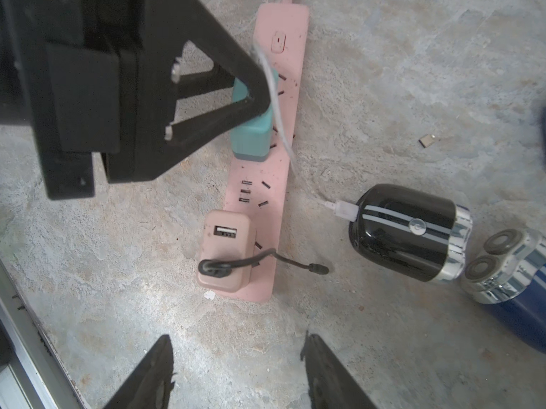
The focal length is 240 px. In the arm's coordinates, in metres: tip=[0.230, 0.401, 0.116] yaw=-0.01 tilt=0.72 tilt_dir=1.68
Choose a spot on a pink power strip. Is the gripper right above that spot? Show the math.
Pink power strip: at (256, 184)
Where the gripper would land: (252, 309)
Offset right in the image ≈ 0.006 m
Offset up in the image ≈ 0.087 m
Image right, in the arm's axes = (cos(yaw), sin(yaw)) = (cos(-0.01), sin(-0.01)) = (1.000, -0.010)
Image up, in the arm's axes = (-sin(yaw), cos(yaw)) = (0.010, 1.000)
Move = offset right * image right + offset up * image up = 0.006 * (1.000, -0.010) + 0.087 * (0.010, 1.000) = (0.007, 0.087) m
Goal = tip + move = (0.230, 0.401) + (0.007, 0.087) = (0.237, 0.488) m
Length of the move = sqrt(0.007^2 + 0.087^2) = 0.087 m
Lined up (within 0.02 m)? 0.087 >= 0.02, so no
